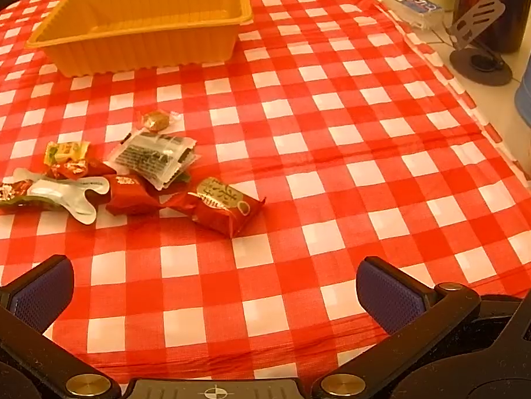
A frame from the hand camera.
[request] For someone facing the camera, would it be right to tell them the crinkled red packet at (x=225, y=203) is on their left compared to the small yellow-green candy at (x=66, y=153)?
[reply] yes
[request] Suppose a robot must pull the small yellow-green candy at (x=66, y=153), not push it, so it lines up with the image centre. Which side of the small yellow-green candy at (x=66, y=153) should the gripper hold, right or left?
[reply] right
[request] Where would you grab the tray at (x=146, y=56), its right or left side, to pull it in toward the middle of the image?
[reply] right
